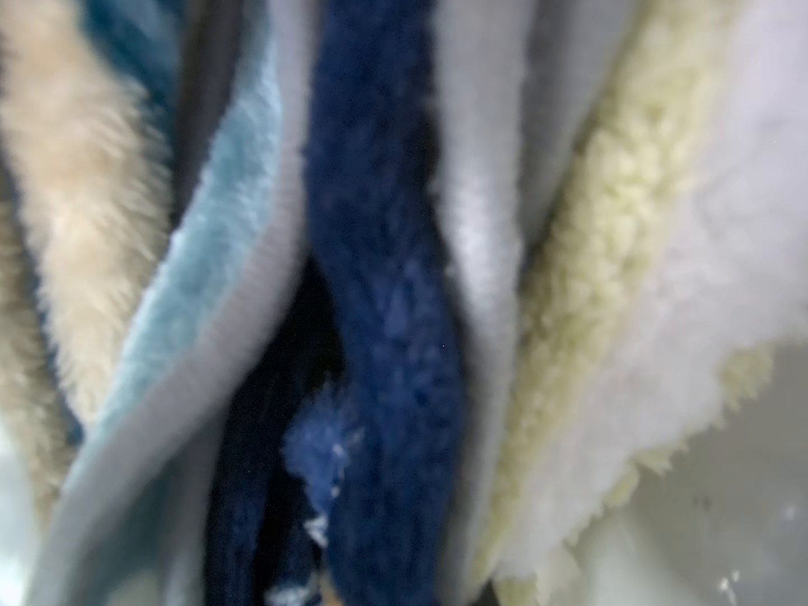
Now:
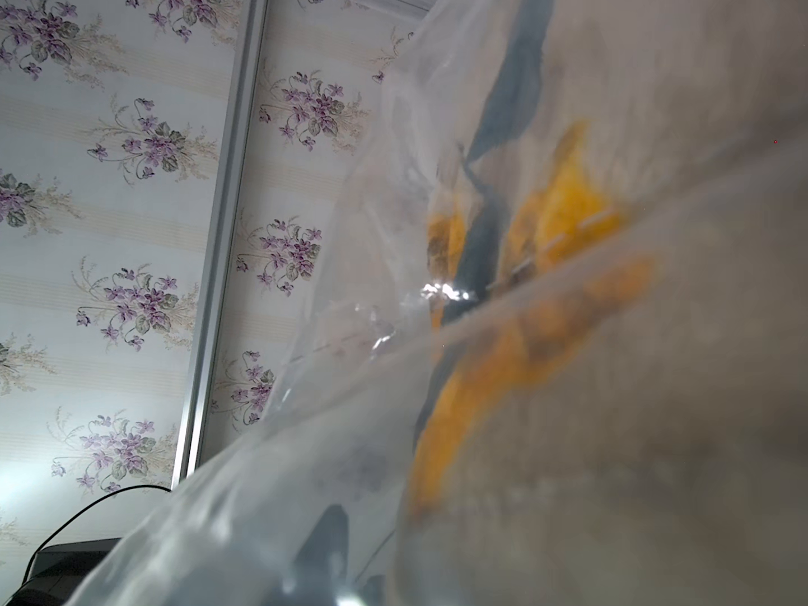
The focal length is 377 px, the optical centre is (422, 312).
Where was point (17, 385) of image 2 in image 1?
out of view
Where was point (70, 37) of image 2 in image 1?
out of view
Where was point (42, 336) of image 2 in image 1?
out of view
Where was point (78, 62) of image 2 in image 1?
out of view
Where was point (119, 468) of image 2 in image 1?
out of view
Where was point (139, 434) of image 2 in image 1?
out of view
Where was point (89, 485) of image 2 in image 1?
out of view
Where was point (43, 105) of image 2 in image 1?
out of view
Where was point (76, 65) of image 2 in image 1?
out of view
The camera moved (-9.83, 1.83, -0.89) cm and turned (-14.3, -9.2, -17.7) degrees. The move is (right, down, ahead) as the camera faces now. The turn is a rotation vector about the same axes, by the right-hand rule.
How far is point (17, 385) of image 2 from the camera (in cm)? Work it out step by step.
In image 1: out of view, so can't triangulate
Depth by eye ≈ 54.5 cm
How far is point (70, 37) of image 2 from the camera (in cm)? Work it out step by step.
In image 1: out of view, so can't triangulate
Depth by eye ≈ 54.5 cm
